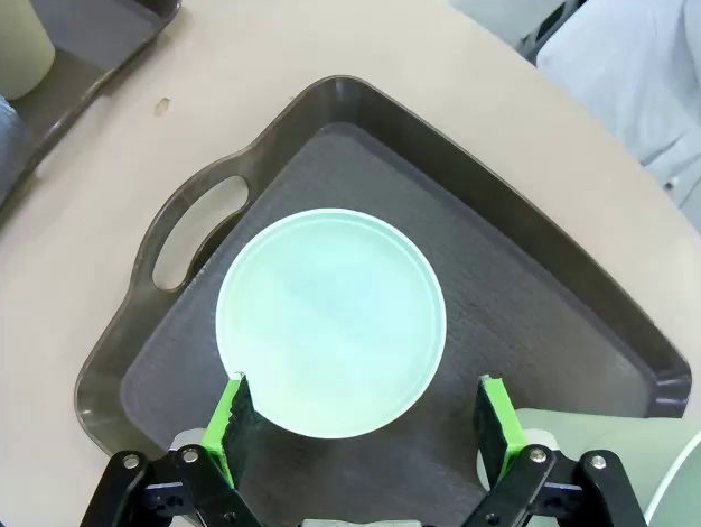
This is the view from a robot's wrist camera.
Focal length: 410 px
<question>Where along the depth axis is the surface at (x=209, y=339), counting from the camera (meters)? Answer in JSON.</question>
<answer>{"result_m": 0.232}</answer>
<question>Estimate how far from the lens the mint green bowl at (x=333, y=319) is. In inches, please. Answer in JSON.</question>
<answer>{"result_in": 8.0}</answer>
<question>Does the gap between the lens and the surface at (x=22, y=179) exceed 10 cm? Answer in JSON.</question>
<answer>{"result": true}</answer>
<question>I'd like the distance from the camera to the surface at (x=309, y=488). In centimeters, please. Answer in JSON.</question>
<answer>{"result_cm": 22.1}</answer>
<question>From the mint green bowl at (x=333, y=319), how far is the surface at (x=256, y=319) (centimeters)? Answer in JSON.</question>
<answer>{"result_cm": 3.8}</answer>
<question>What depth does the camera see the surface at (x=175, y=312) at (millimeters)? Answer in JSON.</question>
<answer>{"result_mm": 234}</answer>
